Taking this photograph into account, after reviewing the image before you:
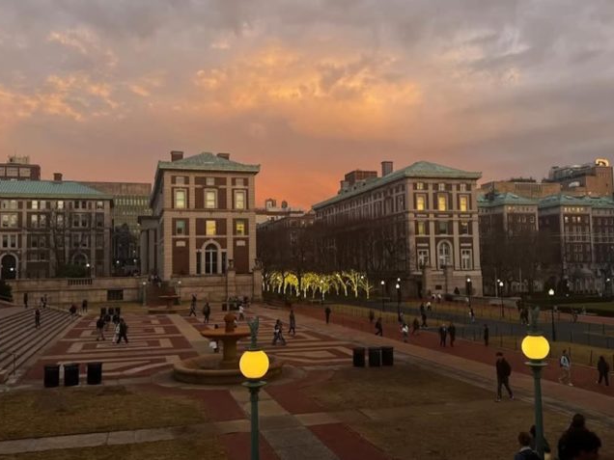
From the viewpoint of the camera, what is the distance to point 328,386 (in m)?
22.2

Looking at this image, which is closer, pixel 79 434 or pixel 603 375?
pixel 79 434

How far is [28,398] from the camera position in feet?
65.8

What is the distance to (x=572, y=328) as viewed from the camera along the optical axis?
1793 inches

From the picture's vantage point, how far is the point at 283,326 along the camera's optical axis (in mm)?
45024

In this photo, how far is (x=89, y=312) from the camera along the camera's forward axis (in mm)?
60764

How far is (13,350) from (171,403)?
15881 mm

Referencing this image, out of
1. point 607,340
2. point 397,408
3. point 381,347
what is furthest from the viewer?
point 607,340

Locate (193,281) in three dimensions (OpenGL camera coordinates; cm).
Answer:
(-1513, -684, -7657)

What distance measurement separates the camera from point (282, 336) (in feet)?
118

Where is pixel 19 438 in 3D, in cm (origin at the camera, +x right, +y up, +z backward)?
(-767, -557, -1532)

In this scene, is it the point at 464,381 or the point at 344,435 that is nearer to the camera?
the point at 344,435

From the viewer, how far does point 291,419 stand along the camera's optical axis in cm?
1722

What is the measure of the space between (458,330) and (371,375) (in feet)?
68.8

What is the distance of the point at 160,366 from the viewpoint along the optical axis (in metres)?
26.9

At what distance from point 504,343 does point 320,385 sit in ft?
55.5

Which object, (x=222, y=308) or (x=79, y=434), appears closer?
(x=79, y=434)

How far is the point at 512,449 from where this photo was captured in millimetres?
14172

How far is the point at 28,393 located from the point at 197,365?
22.3 feet

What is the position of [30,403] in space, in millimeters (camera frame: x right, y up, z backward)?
(-9310, -5854, -19311)

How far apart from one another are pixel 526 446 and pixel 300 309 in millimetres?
55332

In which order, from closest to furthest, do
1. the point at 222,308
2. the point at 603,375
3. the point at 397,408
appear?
the point at 397,408 → the point at 603,375 → the point at 222,308

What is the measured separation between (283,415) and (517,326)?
33317mm
